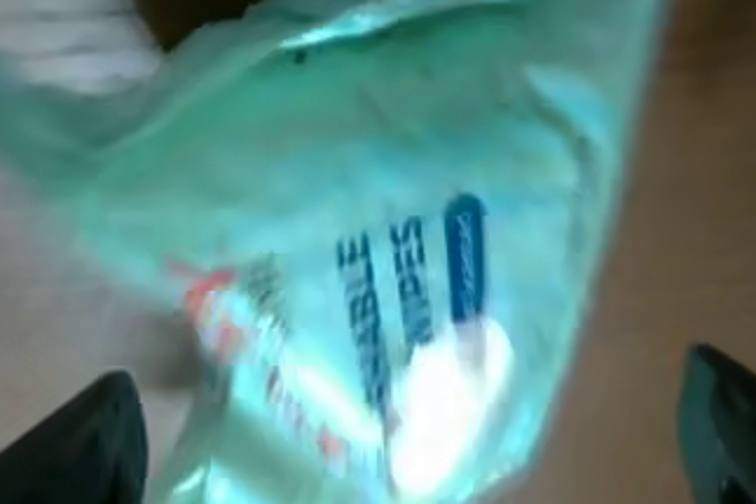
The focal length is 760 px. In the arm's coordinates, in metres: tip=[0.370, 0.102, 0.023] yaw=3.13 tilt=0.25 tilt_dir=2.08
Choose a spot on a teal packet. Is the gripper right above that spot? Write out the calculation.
Teal packet: at (342, 188)
Spot straight below the gripper: (389, 426)
Gap right in the image ≈ -0.004 m
Gap up in the image ≈ 0.032 m
Image right, in the arm's axes = (cos(yaw), sin(yaw)) = (cos(3.13), sin(3.13)) = (-1.000, 0.012)
Image up, in the arm's axes = (-sin(yaw), cos(yaw)) = (-0.012, -1.000)
Move = gap right × image right + gap up × image up = -0.004 × (-1.000, 0.012) + 0.032 × (-0.012, -1.000) = (0.004, -0.032) m
New position = tip + move = (0.370, 0.102) + (0.004, -0.032) = (0.374, 0.070) m
Distance to move = √(0.004² + (-0.032)²) = 0.032 m
Lined up (within 0.02 m)? 0.032 ≥ 0.02, so no
